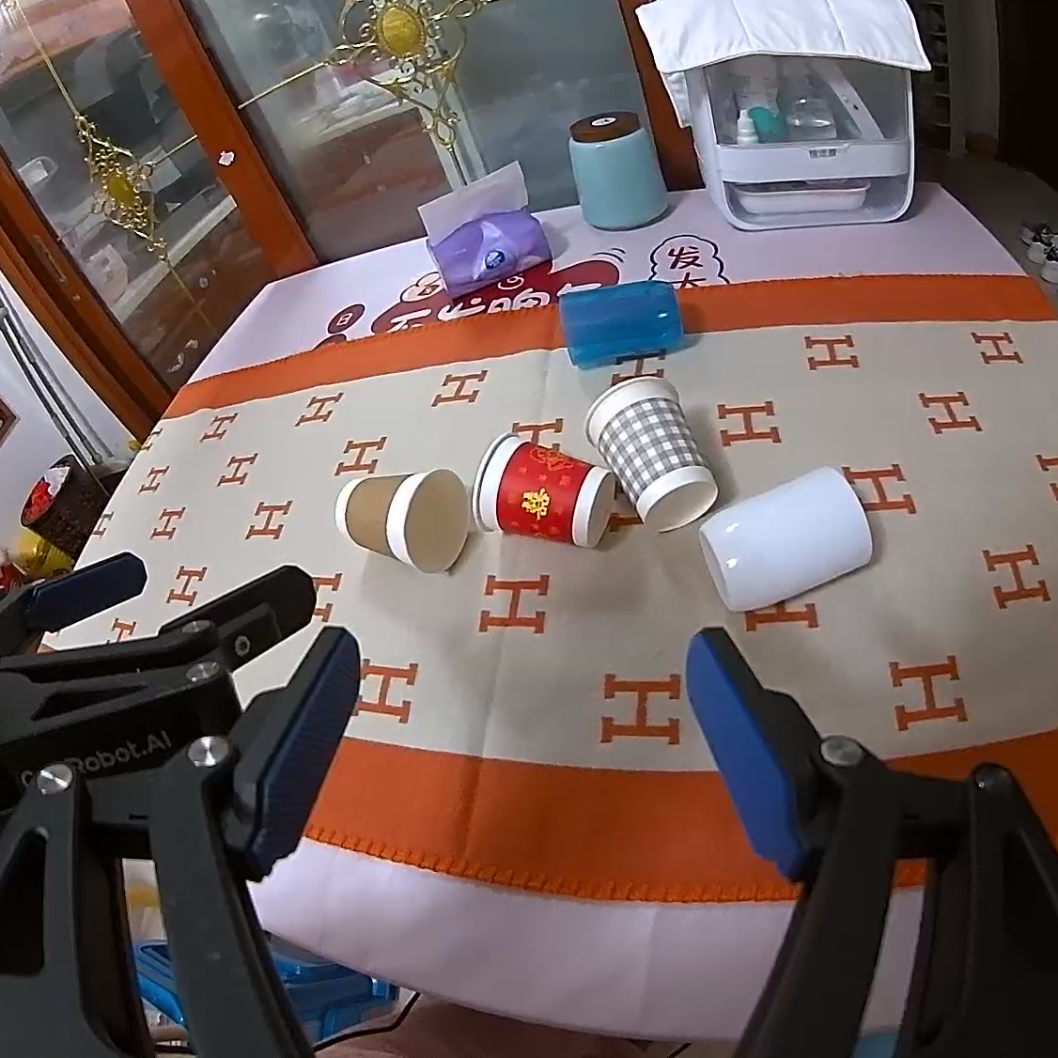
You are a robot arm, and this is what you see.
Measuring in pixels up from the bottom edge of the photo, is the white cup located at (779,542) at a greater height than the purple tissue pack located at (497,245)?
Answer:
No.
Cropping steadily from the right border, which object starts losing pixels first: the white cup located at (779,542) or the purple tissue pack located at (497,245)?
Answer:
The white cup.
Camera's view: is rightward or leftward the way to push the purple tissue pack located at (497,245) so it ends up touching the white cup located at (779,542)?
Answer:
Rightward.
